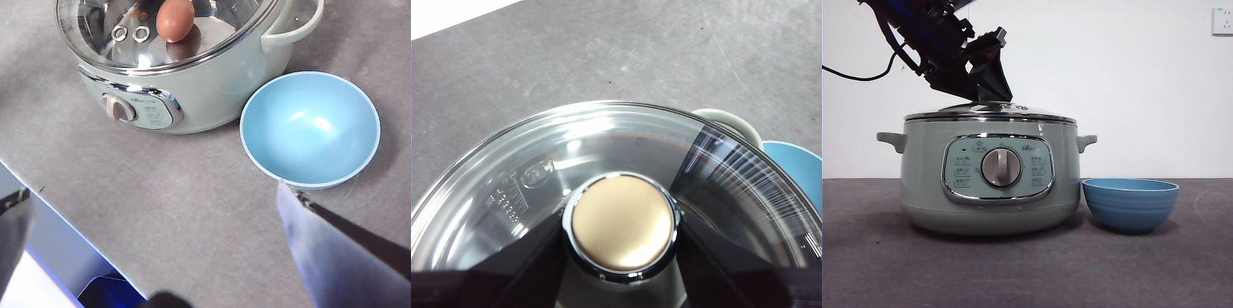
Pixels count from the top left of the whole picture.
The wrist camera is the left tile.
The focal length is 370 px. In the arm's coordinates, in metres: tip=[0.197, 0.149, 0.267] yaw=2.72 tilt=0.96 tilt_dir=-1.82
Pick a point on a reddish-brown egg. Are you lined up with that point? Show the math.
Reddish-brown egg: pixel (174, 18)
Going straight down, the gripper lands at: (222, 298)
Offset right in the image ≈ -0.021 m
Offset up in the image ≈ 0.273 m
Image right, in the arm's axes = (cos(yaw), sin(yaw)) = (cos(2.72), sin(2.72)) = (-0.912, 0.409)
Image up, in the arm's axes = (-sin(yaw), cos(yaw)) = (-0.409, -0.912)
Move = offset right · image right + offset up · image up = -0.021 · (-0.912, 0.409) + 0.273 · (-0.409, -0.912) = (-0.093, -0.258) m
Target = tip + move = (0.197, 0.149) + (-0.093, -0.258) = (0.104, -0.109) m
Length of the move = √((-0.093)² + (-0.258)²) = 0.274 m
Lined up (within 0.02 m)? 0.274 ≥ 0.02, so no
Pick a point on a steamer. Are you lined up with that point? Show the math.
Steamer: pixel (218, 86)
Going straight down, the gripper lands at: (222, 298)
Offset right in the image ≈ 0.020 m
Offset up in the image ≈ 0.167 m
Image right, in the arm's axes = (cos(yaw), sin(yaw)) = (cos(2.72), sin(2.72)) = (-0.912, 0.409)
Image up, in the arm's axes = (-sin(yaw), cos(yaw)) = (-0.409, -0.912)
Move = offset right · image right + offset up · image up = 0.020 · (-0.912, 0.409) + 0.167 · (-0.409, -0.912) = (-0.087, -0.144) m
Target = tip + move = (0.197, 0.149) + (-0.087, -0.144) = (0.110, 0.005) m
Length of the move = √((-0.087)² + (-0.144)²) = 0.168 m
Lined up (within 0.02 m)? 0.168 ≥ 0.02, so no
